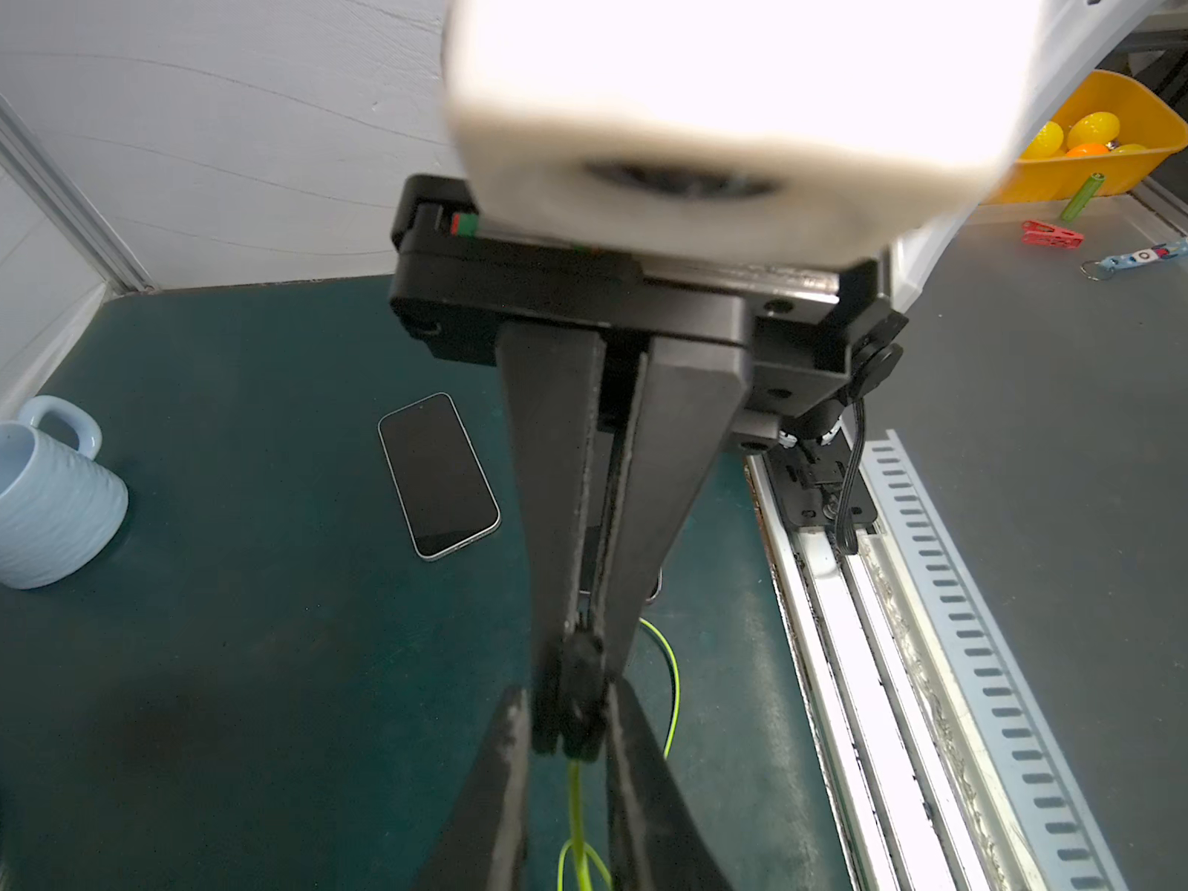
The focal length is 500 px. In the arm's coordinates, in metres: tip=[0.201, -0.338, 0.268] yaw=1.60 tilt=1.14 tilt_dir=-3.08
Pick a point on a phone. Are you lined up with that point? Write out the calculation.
Phone: at (442, 487)
Going straight down, the gripper lands at: (567, 713)
Error right in the picture: about -0.123 m
Error up in the picture: about 0.210 m
Picture right, in the arm's axes = (cos(yaw), sin(yaw)) = (cos(1.60), sin(1.60)) = (-0.029, 1.000)
Picture up, in the arm's axes = (-sin(yaw), cos(yaw)) = (-1.000, -0.029)
Move = error right * picture right + error up * picture up = -0.123 * (-0.029, 1.000) + 0.210 * (-1.000, -0.029) = (-0.206, -0.129) m
Goal = tip + move = (0.201, -0.338) + (-0.206, -0.129) = (-0.005, -0.467) m
Length of the move = sqrt((-0.206)^2 + (-0.129)^2) = 0.243 m
Lined up (within 0.02 m)? 0.243 >= 0.02, so no
